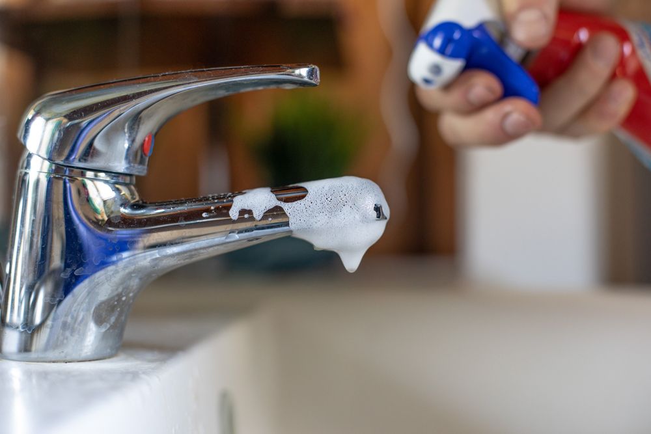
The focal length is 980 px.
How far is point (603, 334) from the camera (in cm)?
66.2
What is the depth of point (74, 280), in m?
0.424
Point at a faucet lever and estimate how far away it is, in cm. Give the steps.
Location: (135, 114)
Opposite edges: (23, 142), (315, 67)
Size in pixels = sqrt((315 - 23)**2 + (142 - 67)**2) = 301 px
True size ~ 12.9 cm
Distance from the camera = focal length * true size / size in pixels = 980 * 12.9 / 301 = 42.0 cm
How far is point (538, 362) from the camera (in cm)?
66.4
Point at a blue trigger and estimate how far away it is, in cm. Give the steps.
Location: (482, 57)
Opposite edges: (434, 27), (540, 94)
Size in pixels = sqrt((540 - 434)**2 + (94 - 27)**2) = 125 px
True size ~ 7.0 cm
Distance from the camera = focal length * true size / size in pixels = 980 * 7.0 / 125 = 54.9 cm
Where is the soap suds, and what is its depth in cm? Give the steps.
Location: (328, 215)
Opposite edges: (233, 201), (385, 223)
Size in pixels = sqrt((385 - 233)**2 + (223 - 201)**2) = 154 px
True size ~ 6.6 cm
Distance from the camera = focal length * true size / size in pixels = 980 * 6.6 / 154 = 42.0 cm
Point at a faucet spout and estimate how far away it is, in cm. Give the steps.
Location: (199, 228)
Opposite edges: (111, 228), (306, 192)
Size in pixels = sqrt((306 - 111)**2 + (228 - 192)**2) = 198 px
True size ~ 8.6 cm
Distance from the camera = focal length * true size / size in pixels = 980 * 8.6 / 198 = 42.6 cm
